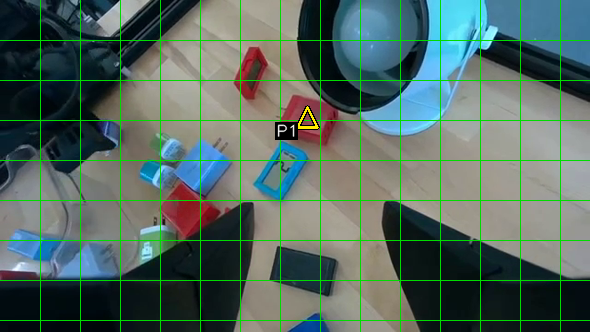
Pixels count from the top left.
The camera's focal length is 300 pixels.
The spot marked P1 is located 250mm from the end effector's fingertips.
